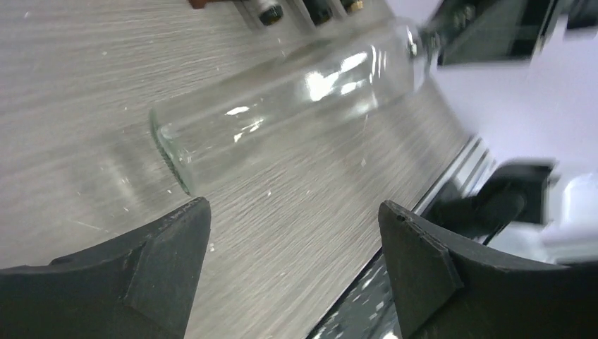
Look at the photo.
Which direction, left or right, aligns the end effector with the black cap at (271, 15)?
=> Left
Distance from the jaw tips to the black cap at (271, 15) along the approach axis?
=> 28 centimeters
